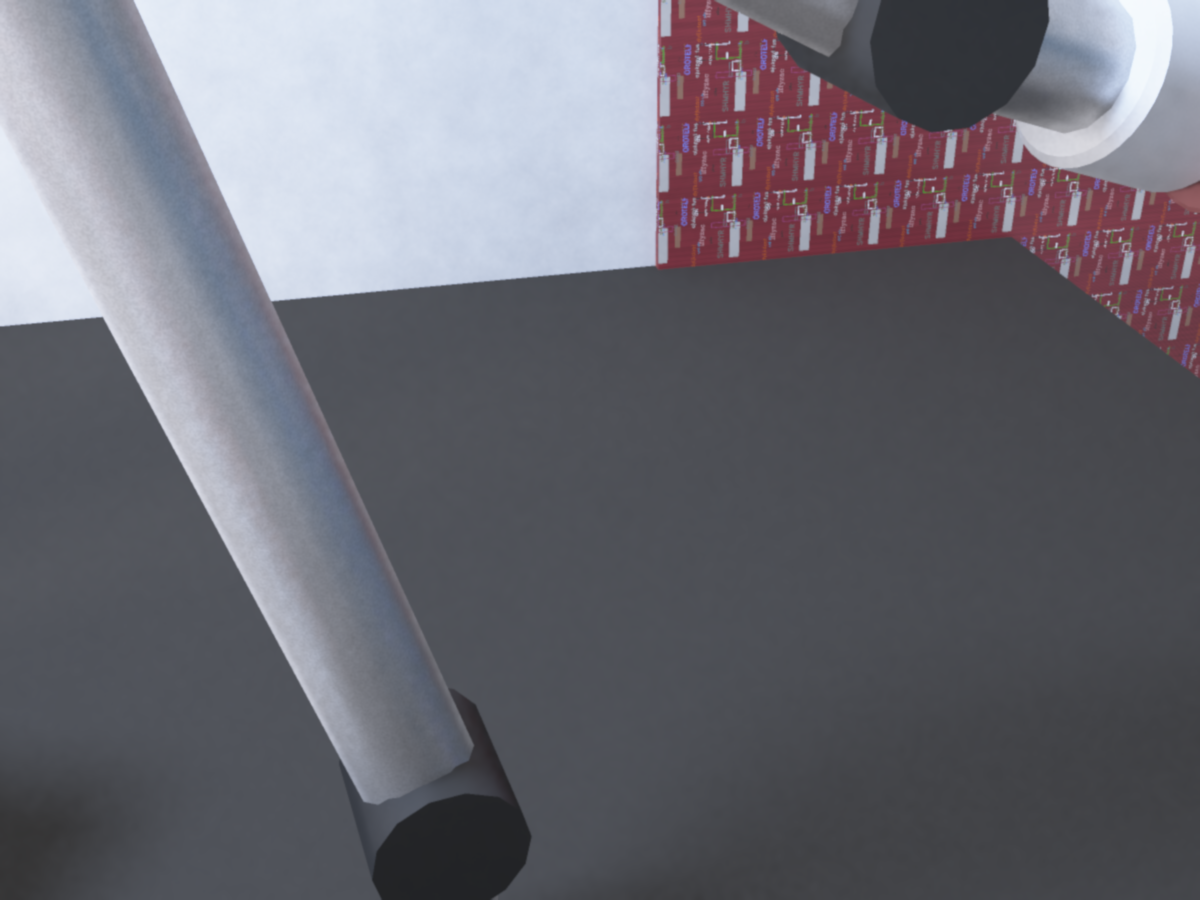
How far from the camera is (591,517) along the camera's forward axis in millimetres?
863

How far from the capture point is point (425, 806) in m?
0.450

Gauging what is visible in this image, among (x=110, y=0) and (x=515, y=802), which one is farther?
(x=515, y=802)

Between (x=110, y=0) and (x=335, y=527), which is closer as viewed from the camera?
(x=110, y=0)

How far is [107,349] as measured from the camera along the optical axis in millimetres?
1082

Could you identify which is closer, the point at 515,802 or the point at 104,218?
the point at 104,218

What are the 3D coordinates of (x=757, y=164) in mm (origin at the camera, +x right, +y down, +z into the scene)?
(133, -242, 1185)

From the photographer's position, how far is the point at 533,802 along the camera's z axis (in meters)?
0.648

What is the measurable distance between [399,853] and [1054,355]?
754mm

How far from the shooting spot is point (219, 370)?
36.7 centimetres

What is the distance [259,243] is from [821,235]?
481 mm

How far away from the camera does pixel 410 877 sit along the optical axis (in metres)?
0.462

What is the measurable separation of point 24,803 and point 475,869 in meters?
0.290

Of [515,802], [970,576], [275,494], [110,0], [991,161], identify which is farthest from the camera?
[991,161]

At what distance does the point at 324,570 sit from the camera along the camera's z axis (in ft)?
1.334

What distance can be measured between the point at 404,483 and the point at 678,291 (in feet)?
1.195

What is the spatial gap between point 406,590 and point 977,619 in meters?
0.319

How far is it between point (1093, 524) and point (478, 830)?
0.522 metres

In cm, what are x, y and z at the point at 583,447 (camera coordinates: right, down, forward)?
(-1.1, -0.2, 94.0)

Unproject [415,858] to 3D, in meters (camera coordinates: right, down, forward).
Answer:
(-0.061, 0.134, 0.459)

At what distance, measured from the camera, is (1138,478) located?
0.897m

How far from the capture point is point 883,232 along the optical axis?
1242 millimetres

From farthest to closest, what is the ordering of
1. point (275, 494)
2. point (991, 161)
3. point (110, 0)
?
1. point (991, 161)
2. point (275, 494)
3. point (110, 0)
